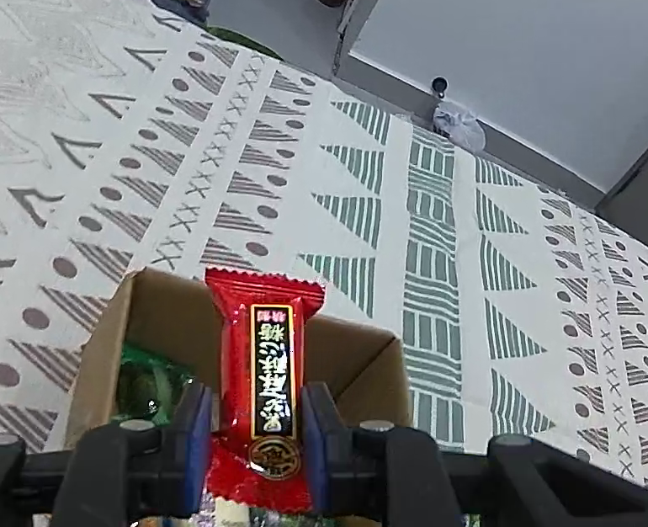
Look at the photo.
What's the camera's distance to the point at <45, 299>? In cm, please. Approximately 37.4 cm
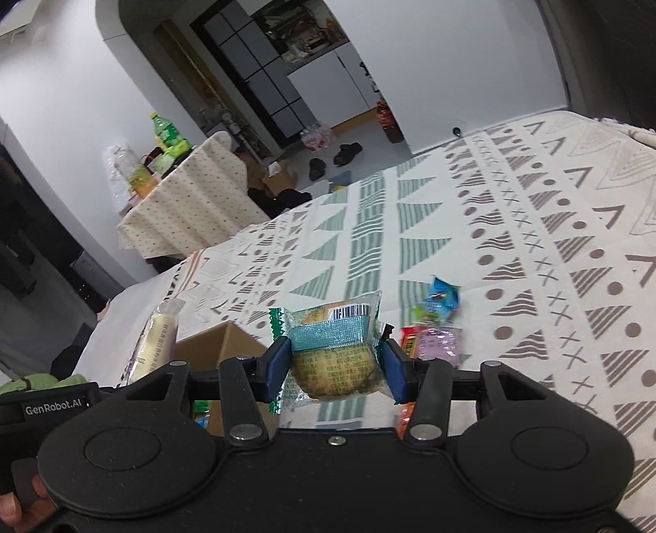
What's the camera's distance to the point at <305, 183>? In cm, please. Approximately 214.2 cm
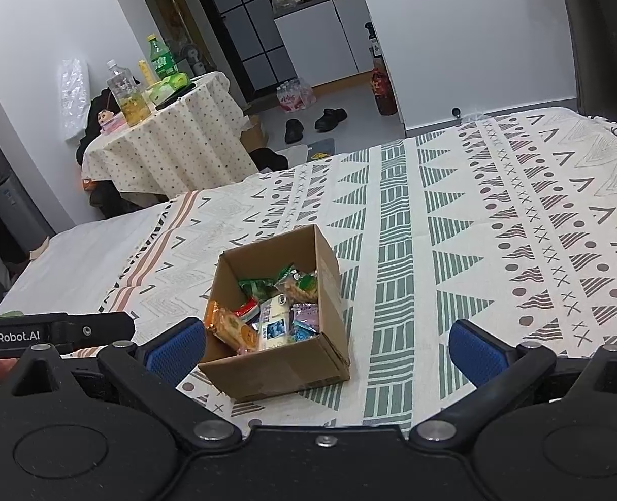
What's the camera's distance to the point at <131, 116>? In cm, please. Approximately 104.9 cm
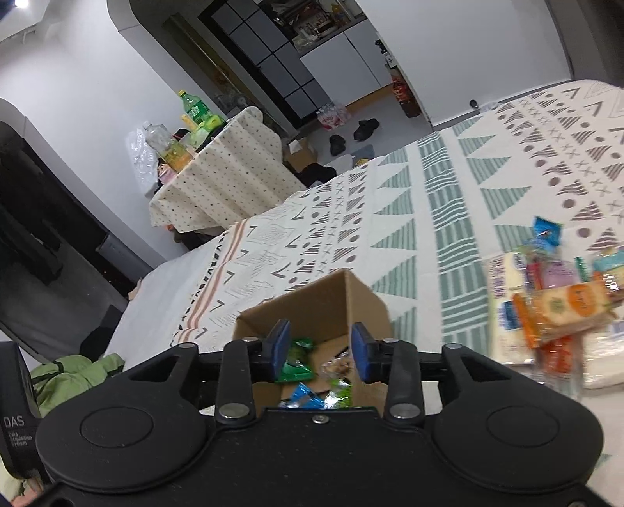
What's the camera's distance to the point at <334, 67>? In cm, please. Approximately 222.3 cm
